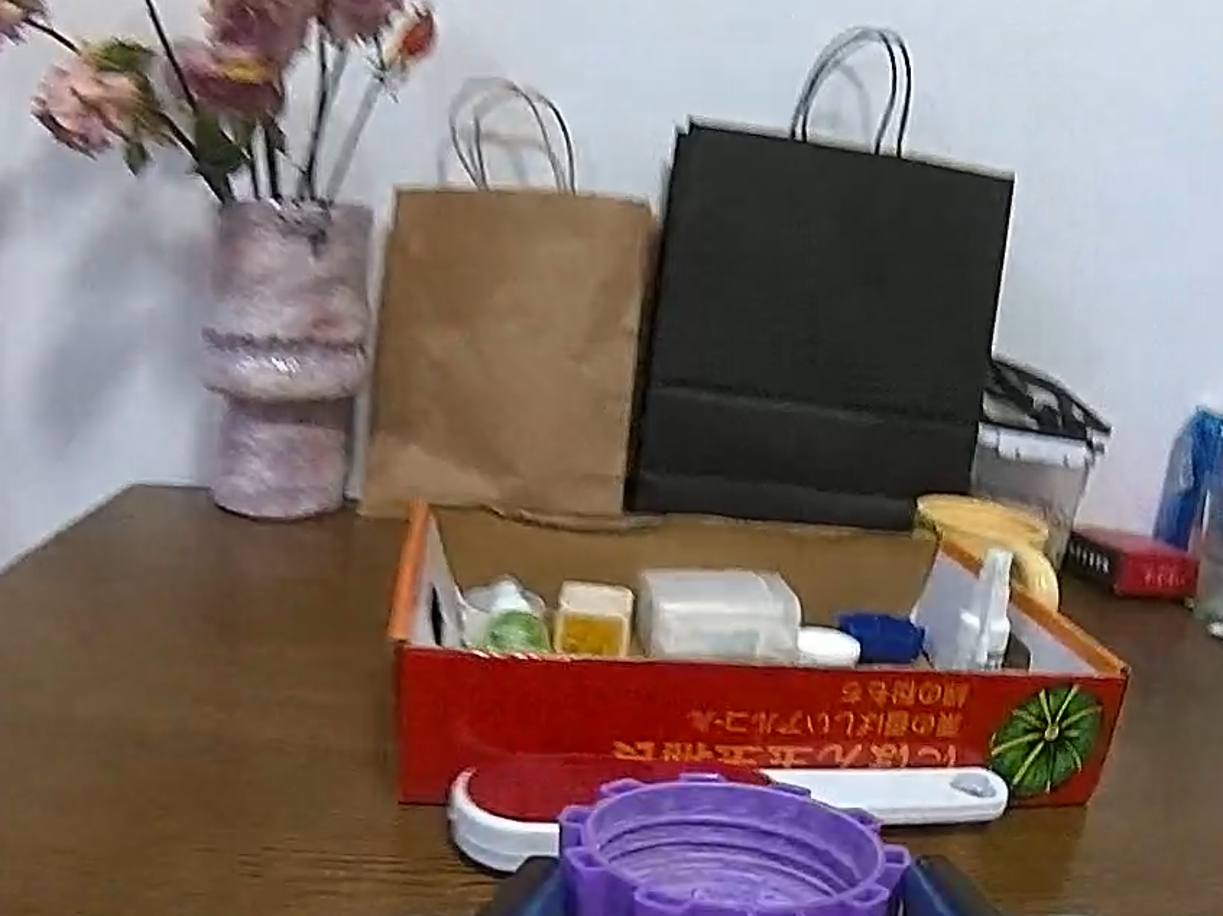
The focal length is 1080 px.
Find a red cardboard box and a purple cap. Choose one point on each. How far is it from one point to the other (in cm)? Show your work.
Red cardboard box: pixel (1040, 724), depth ~ 48.1 cm
Purple cap: pixel (751, 854), depth ~ 16.1 cm
Gap in the image plane ~ 13.6 cm
Depth gap = 48.1 - 16.1 = 32.0 cm
Straight-line distance = sqrt(gap in the image plane**2 + depth gap**2) = sqrt(13.6**2 + 32.0**2) = 34.8 cm
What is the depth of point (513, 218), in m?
0.782
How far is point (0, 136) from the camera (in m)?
0.729
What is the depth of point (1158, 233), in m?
0.894
